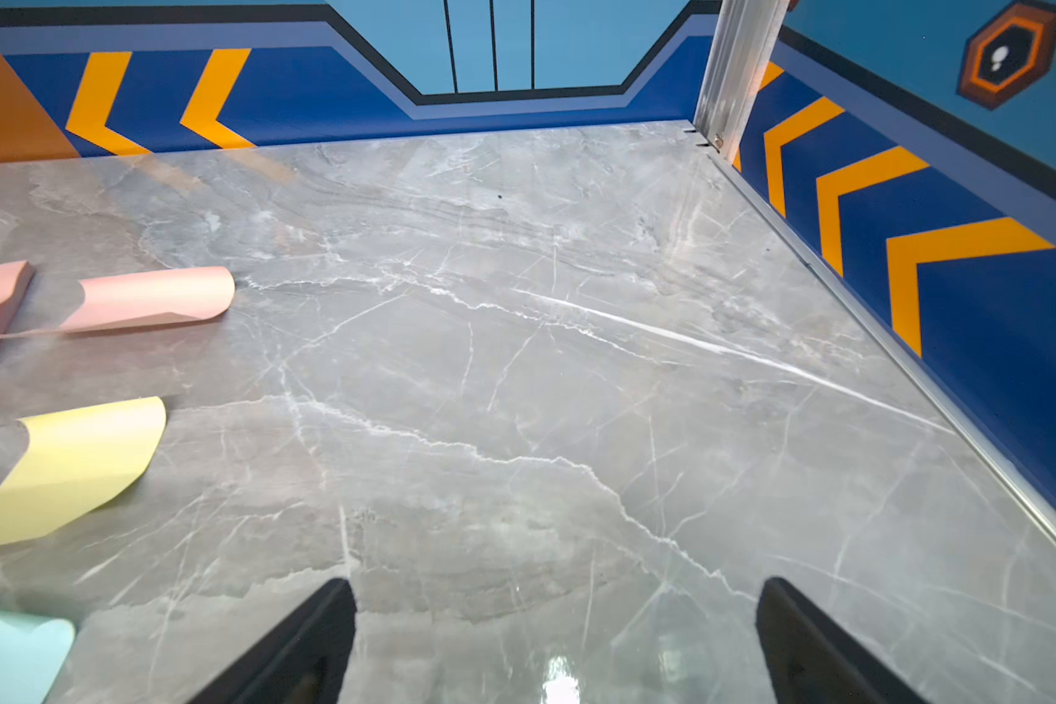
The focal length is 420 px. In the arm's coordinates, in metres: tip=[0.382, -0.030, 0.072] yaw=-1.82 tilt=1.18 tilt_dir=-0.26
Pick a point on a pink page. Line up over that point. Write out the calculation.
Pink page: pixel (156, 295)
Going straight down, the gripper lands at: (552, 650)
Offset right in the image ≈ -0.211 m
Offset up in the image ≈ 0.141 m
Image right, in the arm's axes = (cos(yaw), sin(yaw)) = (cos(-1.82), sin(-1.82)) = (-0.247, -0.969)
Image up, in the arm's axes = (-sin(yaw), cos(yaw)) = (0.969, -0.247)
Move = offset right * image right + offset up * image up = -0.211 * (-0.247, -0.969) + 0.141 * (0.969, -0.247) = (0.189, 0.170) m
Target = tip + move = (0.382, -0.030) + (0.189, 0.170) = (0.571, 0.140) m
Distance to move = sqrt(0.189^2 + 0.170^2) = 0.254 m
Lined up before the move (within 0.02 m)? 0.254 >= 0.02, so no
